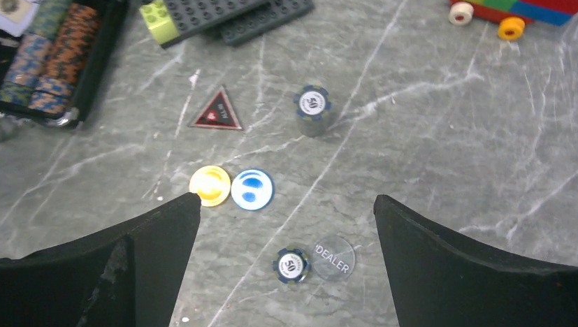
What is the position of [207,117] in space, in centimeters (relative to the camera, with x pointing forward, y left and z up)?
(38.9, 10.3, 5.9)

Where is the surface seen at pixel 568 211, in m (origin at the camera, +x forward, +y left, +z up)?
(0.338, -0.323, -0.055)

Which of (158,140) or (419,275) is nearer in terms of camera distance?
(419,275)

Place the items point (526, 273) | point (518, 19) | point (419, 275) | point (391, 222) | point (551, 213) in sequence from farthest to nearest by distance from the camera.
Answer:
point (518, 19), point (551, 213), point (391, 222), point (419, 275), point (526, 273)

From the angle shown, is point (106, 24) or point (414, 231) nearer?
point (414, 231)

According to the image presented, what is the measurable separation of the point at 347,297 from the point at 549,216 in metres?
0.252

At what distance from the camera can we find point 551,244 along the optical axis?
1.091 ft

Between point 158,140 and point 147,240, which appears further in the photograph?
point 158,140

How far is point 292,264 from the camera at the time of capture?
0.336 metres

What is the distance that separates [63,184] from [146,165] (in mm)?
109

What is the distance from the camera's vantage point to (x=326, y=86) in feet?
1.278

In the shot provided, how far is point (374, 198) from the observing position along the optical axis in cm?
35.7

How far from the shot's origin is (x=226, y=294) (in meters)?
0.347

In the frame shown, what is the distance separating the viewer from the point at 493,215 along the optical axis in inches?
13.51

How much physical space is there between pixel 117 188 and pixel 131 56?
182 mm

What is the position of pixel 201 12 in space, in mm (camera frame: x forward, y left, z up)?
(367, 106, 182)

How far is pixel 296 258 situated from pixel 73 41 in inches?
14.87

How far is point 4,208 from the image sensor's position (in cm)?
38.7

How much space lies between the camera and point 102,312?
0.256 ft

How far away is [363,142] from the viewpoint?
37.1 centimetres

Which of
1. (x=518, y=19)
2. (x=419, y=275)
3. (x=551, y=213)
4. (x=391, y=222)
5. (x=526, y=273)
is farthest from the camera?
(x=518, y=19)

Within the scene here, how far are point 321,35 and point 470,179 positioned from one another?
263 mm

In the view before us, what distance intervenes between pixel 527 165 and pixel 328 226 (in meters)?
0.249
